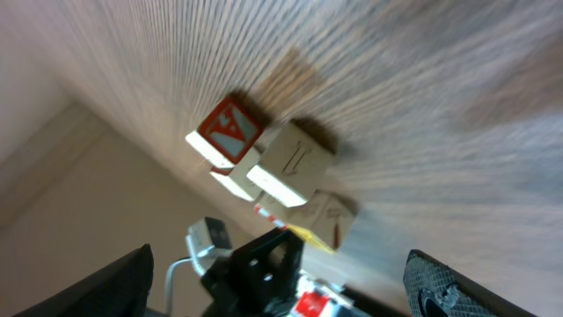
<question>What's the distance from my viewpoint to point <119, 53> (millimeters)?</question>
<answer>215</answer>
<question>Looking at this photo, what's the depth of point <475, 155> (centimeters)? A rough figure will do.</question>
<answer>9</answer>
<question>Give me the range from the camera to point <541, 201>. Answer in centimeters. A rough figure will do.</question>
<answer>9</answer>
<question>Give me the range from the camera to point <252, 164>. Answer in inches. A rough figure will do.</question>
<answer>8</answer>
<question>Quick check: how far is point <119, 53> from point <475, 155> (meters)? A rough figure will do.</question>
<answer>0.24</answer>
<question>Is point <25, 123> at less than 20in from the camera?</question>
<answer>no</answer>
